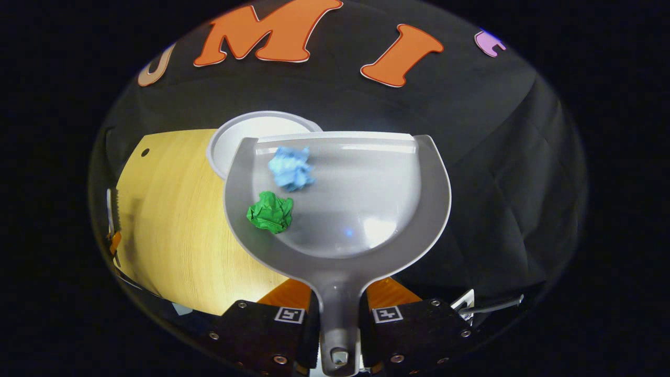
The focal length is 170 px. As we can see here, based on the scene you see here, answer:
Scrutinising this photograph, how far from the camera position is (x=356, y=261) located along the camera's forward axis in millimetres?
132

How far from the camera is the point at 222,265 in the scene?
268mm

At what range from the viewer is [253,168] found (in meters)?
0.163

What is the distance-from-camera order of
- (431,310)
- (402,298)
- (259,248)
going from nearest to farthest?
(431,310) → (402,298) → (259,248)

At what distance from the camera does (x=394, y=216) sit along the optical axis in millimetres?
149

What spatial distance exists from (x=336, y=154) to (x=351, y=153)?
0.049 ft

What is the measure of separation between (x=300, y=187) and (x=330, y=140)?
2.37 inches

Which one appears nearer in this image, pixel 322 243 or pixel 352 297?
pixel 352 297

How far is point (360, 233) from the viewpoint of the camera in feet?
0.483

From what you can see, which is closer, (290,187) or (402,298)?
(402,298)

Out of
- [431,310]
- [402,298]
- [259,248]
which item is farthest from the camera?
[259,248]

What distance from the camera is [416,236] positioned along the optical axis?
127mm

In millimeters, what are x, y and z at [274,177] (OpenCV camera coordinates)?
(-56, -31, 162)

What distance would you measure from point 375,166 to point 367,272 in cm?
10.9

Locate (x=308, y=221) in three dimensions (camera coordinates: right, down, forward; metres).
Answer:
(-0.020, 0.016, 0.152)

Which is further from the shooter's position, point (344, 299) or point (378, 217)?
point (378, 217)

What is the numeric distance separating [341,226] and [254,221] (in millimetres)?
77

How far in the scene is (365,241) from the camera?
0.475ft

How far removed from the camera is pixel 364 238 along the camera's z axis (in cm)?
14.6

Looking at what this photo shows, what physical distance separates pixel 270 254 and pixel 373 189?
4.38 inches

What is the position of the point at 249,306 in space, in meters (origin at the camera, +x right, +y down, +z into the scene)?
(-0.044, 0.061, 0.069)

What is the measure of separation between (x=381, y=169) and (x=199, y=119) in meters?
0.431

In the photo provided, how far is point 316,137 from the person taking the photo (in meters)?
0.159
